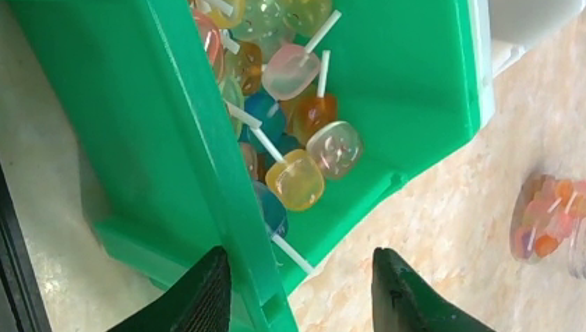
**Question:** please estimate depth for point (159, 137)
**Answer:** Looks like 149 millimetres.

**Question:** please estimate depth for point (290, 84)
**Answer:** Looks like 230 millimetres.

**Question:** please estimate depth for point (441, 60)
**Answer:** Looks like 213 millimetres.

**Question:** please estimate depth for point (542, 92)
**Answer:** Looks like 492 millimetres.

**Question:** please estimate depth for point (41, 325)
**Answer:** Looks like 169 millimetres.

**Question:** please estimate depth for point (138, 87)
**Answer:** Looks like 142 millimetres.

